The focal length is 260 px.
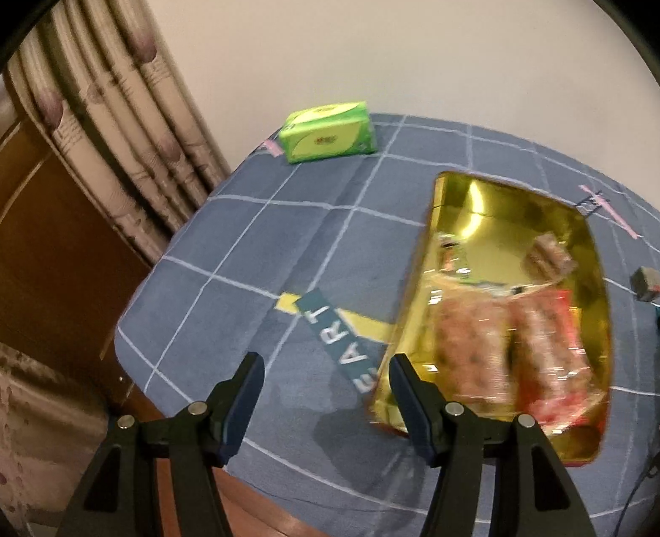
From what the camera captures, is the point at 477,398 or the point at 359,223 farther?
the point at 359,223

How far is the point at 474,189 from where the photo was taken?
0.232 metres

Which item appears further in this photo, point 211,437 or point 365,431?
point 365,431

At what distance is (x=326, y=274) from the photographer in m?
0.243

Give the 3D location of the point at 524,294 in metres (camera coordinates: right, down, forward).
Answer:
(0.139, 0.016, 0.146)

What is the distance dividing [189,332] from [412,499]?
0.828 ft

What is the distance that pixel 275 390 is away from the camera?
0.185m

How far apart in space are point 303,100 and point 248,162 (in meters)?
0.222

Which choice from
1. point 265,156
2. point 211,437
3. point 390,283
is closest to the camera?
point 211,437

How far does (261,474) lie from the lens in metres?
0.145

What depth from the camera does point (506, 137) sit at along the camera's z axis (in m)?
0.348

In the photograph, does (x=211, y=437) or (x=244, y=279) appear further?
(x=244, y=279)

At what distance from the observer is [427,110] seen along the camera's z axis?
0.408m

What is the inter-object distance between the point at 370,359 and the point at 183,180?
0.775 meters

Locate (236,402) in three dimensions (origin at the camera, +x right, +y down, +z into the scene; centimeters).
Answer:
(-3.1, 4.5, 7.5)

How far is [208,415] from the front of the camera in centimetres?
6.6

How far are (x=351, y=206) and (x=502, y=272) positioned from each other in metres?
0.178

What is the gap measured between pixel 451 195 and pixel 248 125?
1.994 ft

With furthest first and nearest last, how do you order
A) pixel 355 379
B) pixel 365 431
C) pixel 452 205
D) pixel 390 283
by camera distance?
1. pixel 452 205
2. pixel 390 283
3. pixel 355 379
4. pixel 365 431

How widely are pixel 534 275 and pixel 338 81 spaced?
493mm

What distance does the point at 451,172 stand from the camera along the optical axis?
0.229 m

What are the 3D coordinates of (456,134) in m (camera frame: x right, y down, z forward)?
(0.217, -0.234, 0.366)

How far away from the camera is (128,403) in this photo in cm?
72.1
